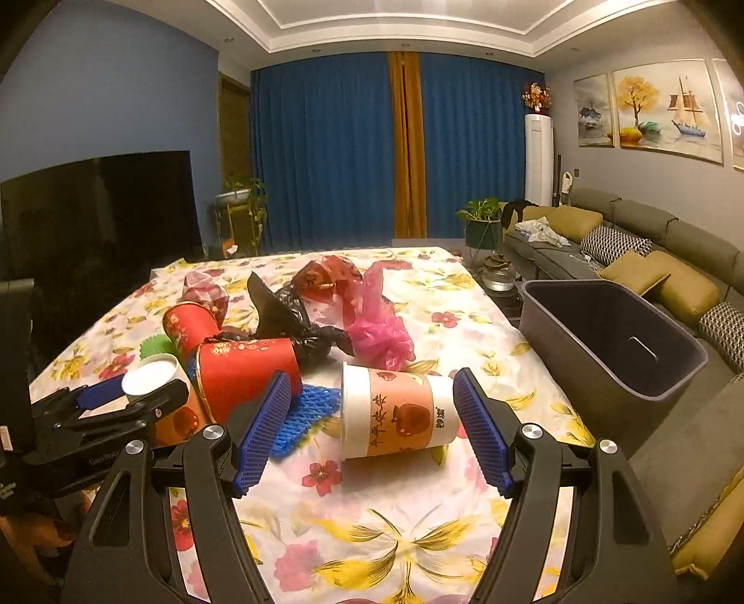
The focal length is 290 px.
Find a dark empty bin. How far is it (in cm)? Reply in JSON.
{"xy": [613, 344], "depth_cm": 34.2}
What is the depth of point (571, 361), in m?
0.221
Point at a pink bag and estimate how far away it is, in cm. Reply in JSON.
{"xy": [376, 330], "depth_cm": 28.3}
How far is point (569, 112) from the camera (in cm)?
212.7
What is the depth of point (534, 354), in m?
0.282
